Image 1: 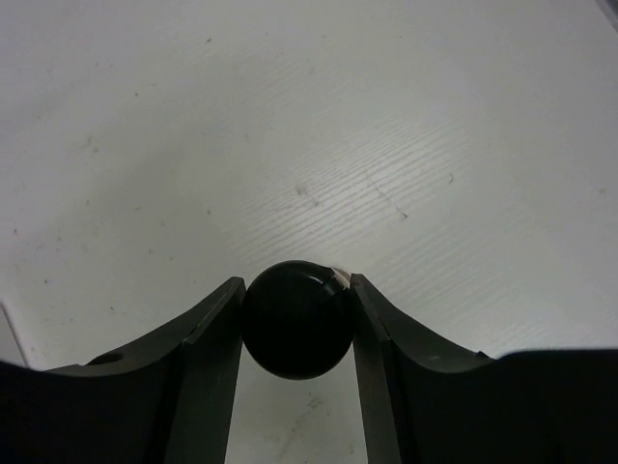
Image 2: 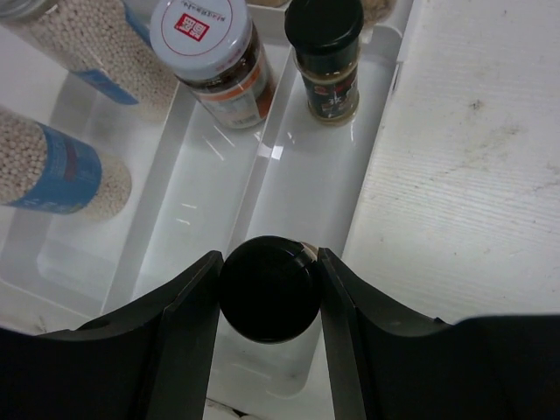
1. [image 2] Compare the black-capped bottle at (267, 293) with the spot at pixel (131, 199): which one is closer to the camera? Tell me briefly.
the black-capped bottle at (267, 293)
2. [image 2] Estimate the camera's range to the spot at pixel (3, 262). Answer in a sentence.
It's 12.4 in away.
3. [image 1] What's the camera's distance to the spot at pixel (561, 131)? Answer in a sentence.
It's roughly 9.3 in from the lens.
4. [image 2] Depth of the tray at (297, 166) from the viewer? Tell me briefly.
Looks like 10.9 in.
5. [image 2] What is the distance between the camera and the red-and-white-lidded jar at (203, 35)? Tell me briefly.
Close to 7.7 in.
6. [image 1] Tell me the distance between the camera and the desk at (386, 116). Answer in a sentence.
It's about 9.6 in away.
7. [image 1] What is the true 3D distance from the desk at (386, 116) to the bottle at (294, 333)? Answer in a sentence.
It comes to 6.7 in.
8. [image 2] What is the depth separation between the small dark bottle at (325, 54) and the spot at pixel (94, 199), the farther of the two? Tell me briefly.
Something like 3.4 in.
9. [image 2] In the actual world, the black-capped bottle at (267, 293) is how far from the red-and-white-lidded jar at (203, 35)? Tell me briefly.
6.1 in or so.
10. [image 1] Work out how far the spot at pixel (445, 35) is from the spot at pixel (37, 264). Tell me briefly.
About 12.1 in, straight-line.
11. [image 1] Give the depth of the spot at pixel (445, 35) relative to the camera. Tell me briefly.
9.7 in from the camera.
